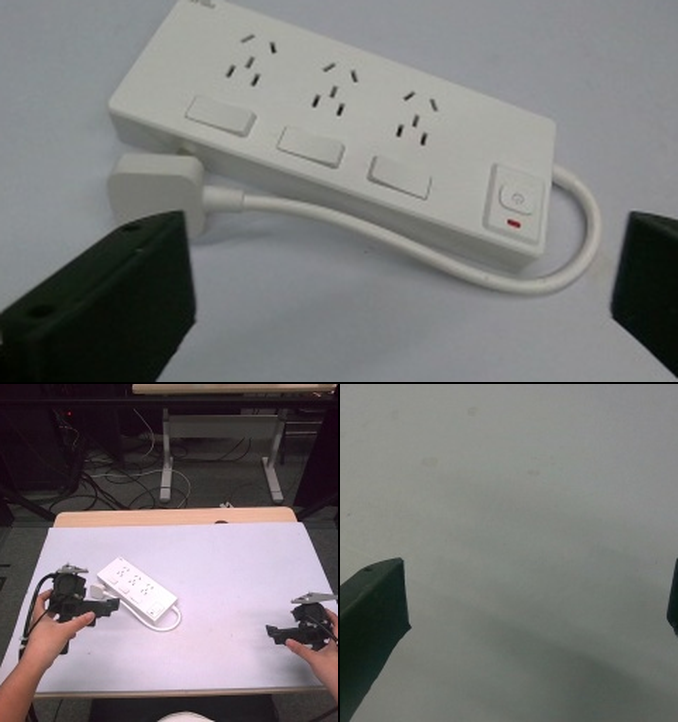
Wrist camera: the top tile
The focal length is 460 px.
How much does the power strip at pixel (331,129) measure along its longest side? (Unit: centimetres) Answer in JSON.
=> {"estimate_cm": 21.0}
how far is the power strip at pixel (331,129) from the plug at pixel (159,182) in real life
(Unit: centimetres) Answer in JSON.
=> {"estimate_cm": 8.2}
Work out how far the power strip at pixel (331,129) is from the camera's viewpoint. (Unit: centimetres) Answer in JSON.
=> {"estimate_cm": 22.1}
